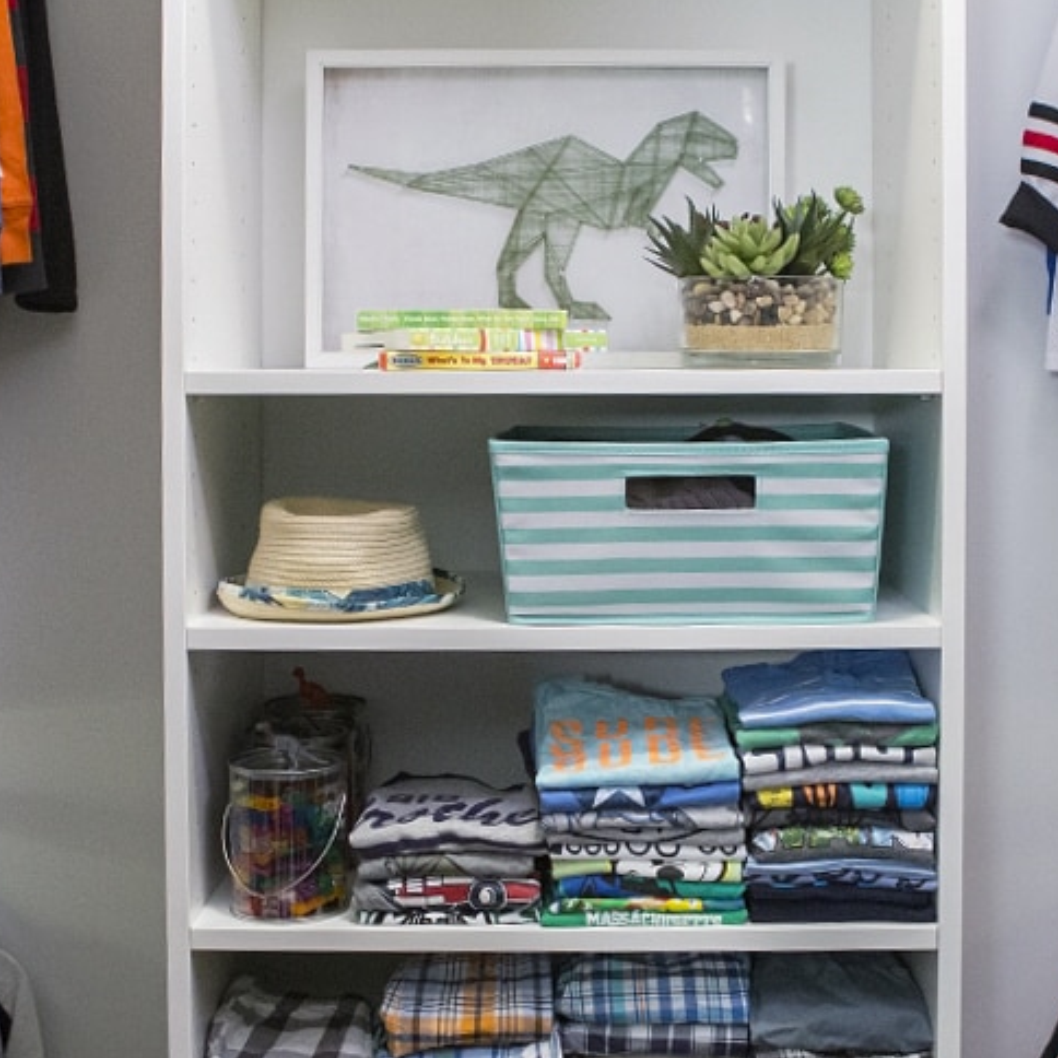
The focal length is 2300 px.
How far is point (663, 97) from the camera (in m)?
2.410
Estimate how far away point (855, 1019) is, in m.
2.120
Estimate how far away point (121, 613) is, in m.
2.502
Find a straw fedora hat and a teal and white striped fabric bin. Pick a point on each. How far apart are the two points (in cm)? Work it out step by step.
Straw fedora hat: pixel (337, 562), depth: about 209.4 cm
Teal and white striped fabric bin: pixel (687, 523), depth: about 207.5 cm
Gap across the image: about 32.0 cm
Depth gap = 209.4 - 207.5 = 1.9 cm
Total distance = sqrt(gap across the image^2 + depth gap^2) = sqrt(32.0^2 + 1.9^2) = 32.1 cm
